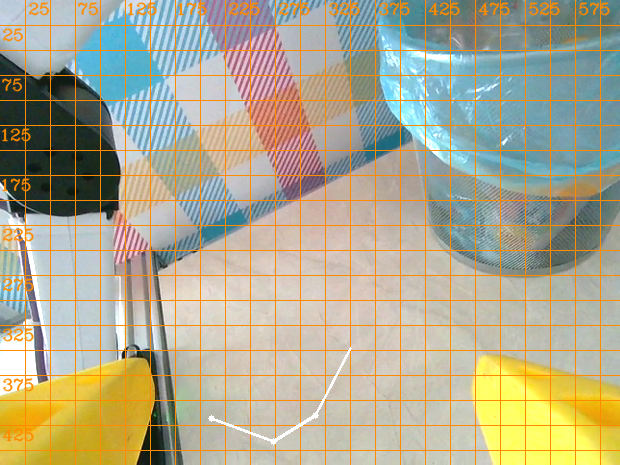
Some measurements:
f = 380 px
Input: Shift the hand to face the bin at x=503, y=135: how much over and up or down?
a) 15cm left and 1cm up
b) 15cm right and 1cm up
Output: b)
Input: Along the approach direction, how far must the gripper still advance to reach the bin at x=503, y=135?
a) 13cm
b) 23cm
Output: b)
